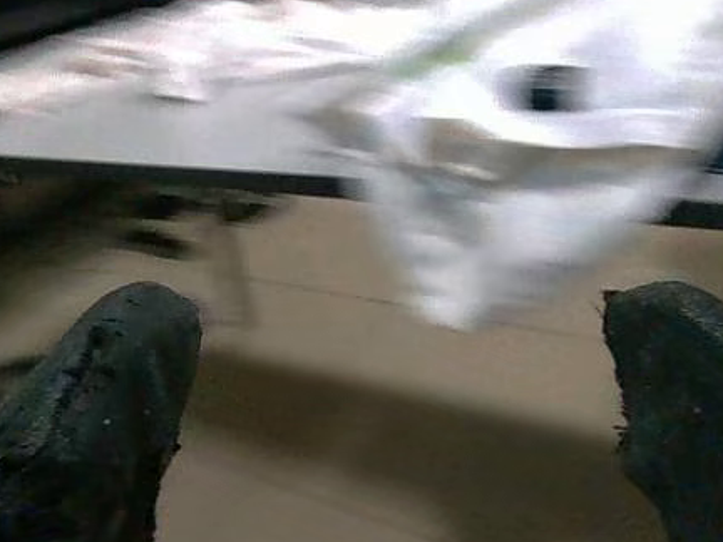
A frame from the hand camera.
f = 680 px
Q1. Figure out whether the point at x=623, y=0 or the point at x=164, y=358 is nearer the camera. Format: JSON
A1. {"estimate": "point at x=164, y=358"}

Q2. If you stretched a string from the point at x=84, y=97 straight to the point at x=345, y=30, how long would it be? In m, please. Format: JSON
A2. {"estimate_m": 0.305}

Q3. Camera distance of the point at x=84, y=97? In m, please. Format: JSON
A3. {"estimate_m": 0.755}

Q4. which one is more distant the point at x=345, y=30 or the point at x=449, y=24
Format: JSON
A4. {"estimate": "point at x=345, y=30"}

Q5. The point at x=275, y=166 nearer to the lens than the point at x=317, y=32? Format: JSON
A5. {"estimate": true}

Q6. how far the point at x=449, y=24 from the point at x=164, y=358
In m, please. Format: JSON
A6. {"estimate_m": 0.332}

